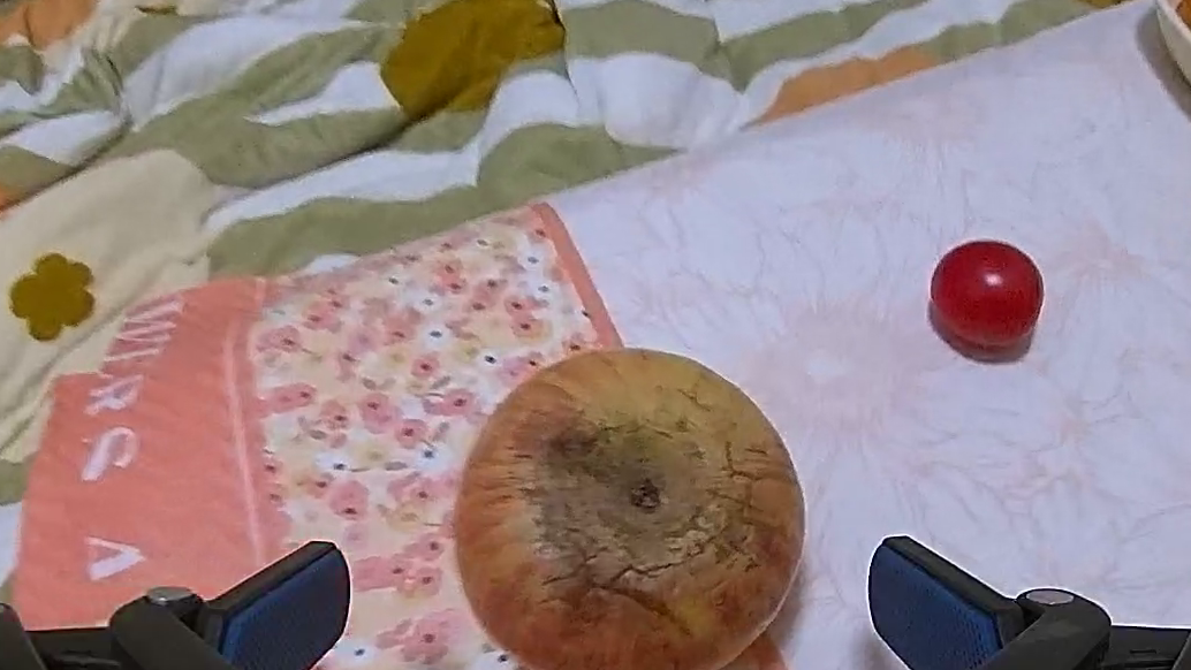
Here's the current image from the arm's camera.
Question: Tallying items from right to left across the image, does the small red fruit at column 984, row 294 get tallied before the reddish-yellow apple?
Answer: yes

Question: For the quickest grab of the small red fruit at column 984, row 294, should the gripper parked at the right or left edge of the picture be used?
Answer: right

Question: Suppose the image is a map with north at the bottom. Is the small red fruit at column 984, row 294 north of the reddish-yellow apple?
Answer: no

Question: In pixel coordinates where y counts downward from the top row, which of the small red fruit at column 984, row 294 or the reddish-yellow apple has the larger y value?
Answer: the reddish-yellow apple

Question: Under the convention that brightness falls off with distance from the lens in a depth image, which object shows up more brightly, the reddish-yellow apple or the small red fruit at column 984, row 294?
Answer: the reddish-yellow apple

